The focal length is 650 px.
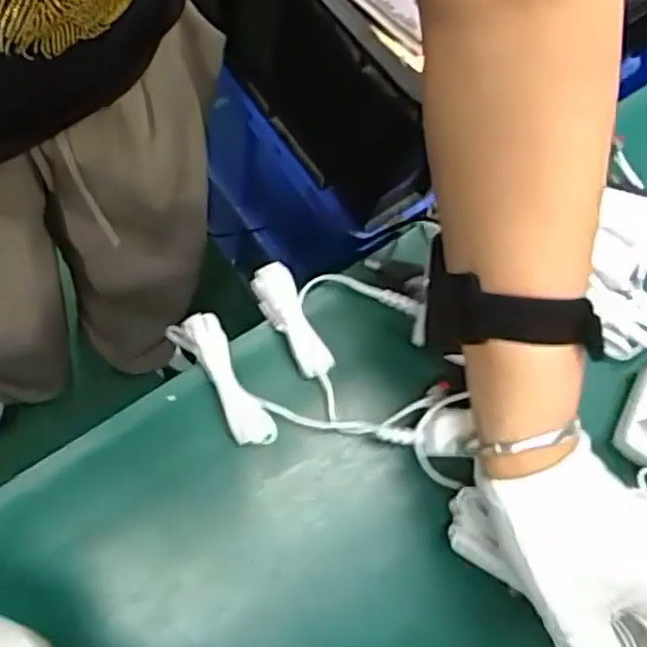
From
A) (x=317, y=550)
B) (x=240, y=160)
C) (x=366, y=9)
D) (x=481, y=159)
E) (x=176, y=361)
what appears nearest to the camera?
(x=481, y=159)

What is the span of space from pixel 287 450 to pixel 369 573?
81 mm

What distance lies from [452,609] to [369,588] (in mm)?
45

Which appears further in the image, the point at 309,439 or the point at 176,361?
the point at 176,361

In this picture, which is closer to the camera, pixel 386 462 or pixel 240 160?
pixel 386 462

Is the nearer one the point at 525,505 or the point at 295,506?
the point at 525,505

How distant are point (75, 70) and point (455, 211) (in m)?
0.308

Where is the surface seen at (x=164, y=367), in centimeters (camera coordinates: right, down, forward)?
(-27.6, 7.5, 110.1)

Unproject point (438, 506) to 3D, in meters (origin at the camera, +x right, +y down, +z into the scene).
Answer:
(0.063, 0.103, 0.398)

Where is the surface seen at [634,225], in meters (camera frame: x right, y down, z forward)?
(0.194, -0.064, 0.442)

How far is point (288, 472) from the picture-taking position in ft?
1.318

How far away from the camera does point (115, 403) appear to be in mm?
1114

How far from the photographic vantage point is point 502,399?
1.060 feet

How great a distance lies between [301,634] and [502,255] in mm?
235

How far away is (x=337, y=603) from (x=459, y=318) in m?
0.197

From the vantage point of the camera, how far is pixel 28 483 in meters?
0.379

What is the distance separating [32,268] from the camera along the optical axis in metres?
0.648

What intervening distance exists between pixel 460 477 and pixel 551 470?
0.246 ft

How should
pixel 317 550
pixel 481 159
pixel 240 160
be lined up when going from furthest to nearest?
pixel 240 160, pixel 317 550, pixel 481 159

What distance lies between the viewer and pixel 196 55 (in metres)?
0.506

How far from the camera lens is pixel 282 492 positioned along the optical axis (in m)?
0.398

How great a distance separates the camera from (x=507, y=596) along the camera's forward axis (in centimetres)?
39.1

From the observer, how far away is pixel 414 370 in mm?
426
